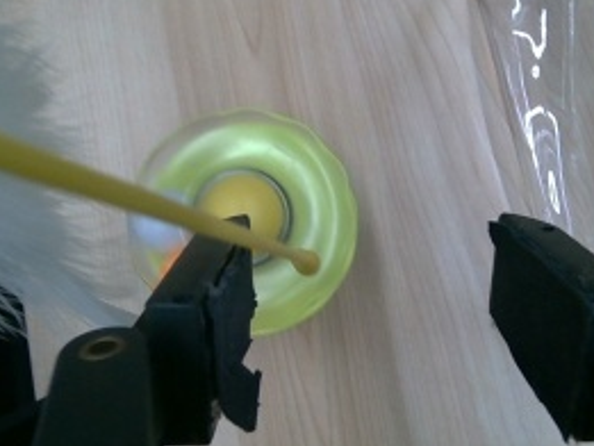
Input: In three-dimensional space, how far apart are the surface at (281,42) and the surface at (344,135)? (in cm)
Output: 5.9
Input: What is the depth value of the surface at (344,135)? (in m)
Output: 0.247
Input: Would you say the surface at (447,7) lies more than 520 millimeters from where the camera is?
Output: nope
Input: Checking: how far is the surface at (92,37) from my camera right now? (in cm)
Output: 25.4
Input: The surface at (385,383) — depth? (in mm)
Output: 230
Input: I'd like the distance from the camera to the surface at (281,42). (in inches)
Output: 10.0
